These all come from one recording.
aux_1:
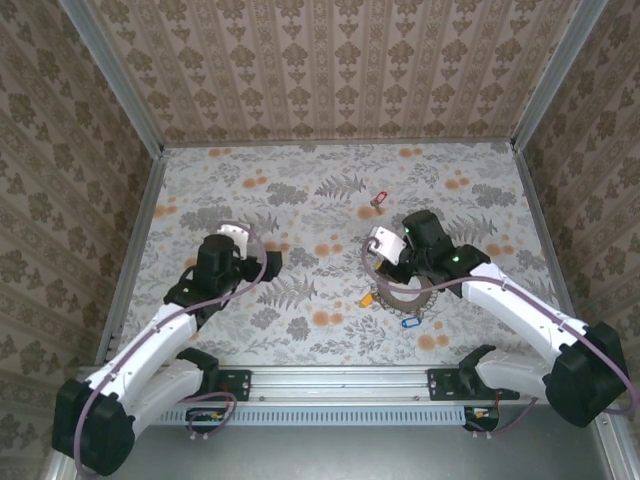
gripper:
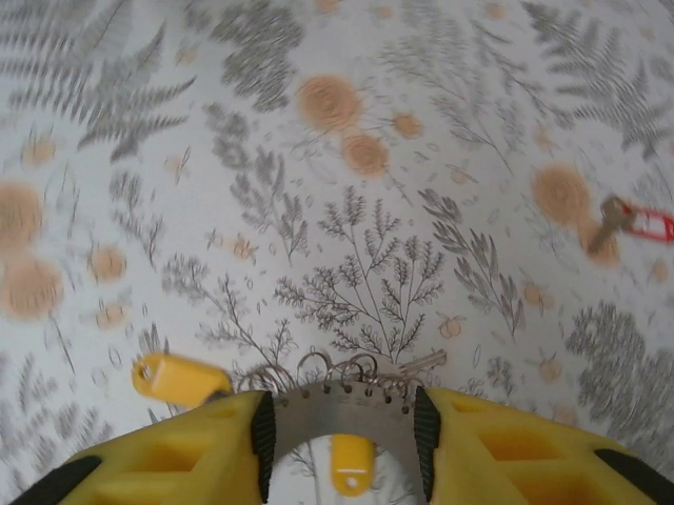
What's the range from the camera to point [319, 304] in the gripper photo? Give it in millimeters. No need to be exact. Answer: 234
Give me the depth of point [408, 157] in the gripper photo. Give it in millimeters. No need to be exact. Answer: 269
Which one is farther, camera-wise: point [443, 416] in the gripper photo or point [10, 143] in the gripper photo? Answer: point [10, 143] in the gripper photo
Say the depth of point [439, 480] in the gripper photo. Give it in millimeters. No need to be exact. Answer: 75
